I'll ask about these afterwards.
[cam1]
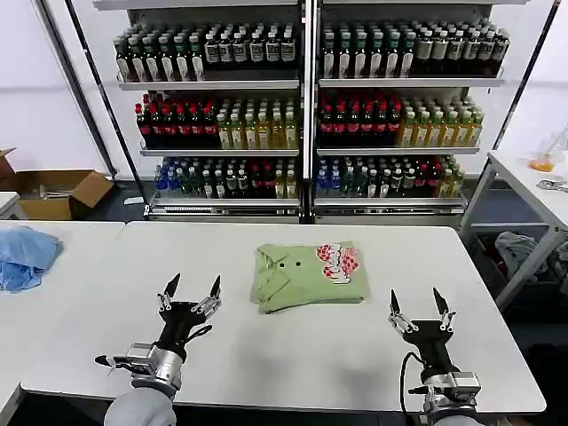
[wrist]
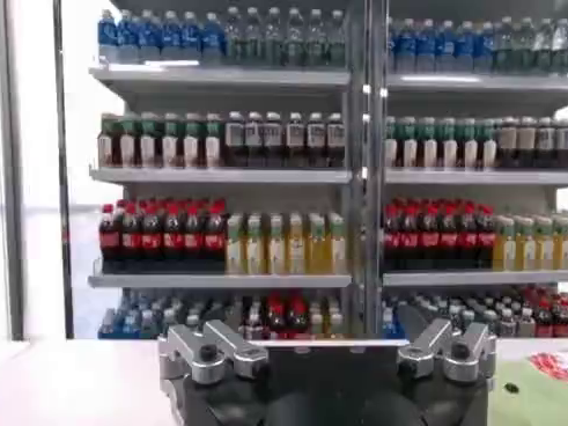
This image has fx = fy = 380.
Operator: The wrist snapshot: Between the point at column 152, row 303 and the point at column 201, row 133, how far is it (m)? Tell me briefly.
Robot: Close to 0.6 meters.
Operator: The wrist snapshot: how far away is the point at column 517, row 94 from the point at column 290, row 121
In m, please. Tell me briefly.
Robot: They're about 0.9 meters apart.
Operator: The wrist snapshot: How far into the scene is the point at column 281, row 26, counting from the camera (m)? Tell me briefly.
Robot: 1.4 meters.
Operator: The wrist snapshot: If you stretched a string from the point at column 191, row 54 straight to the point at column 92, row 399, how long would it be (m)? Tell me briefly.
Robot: Looks like 1.2 meters.
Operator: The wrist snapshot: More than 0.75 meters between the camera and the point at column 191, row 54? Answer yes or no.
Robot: Yes
